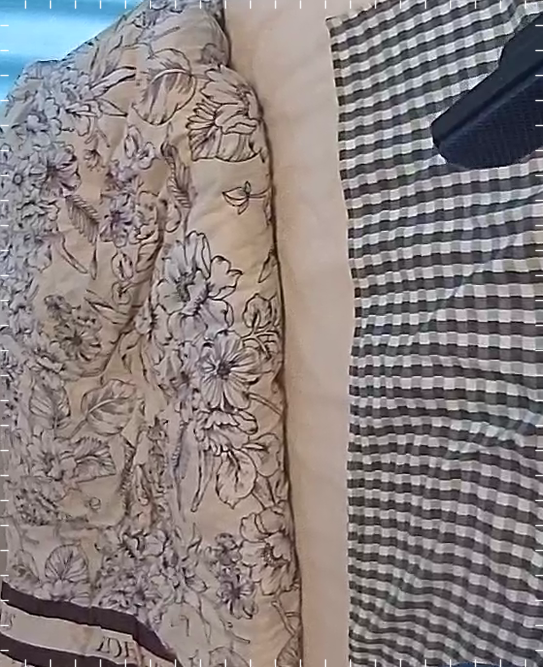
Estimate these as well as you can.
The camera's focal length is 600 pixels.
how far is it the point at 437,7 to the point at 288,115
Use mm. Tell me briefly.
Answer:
230 mm
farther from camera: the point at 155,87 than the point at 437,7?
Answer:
yes
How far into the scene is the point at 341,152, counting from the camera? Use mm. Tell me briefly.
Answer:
Roughly 541 mm.
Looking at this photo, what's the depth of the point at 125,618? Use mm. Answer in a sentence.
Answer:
I'd estimate 895 mm.
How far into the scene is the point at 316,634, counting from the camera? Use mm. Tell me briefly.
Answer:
Approximately 646 mm.
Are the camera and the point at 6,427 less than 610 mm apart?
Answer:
no
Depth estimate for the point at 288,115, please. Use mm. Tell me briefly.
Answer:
Around 632 mm.
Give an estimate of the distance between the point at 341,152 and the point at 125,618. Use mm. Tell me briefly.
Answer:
Roughly 792 mm.
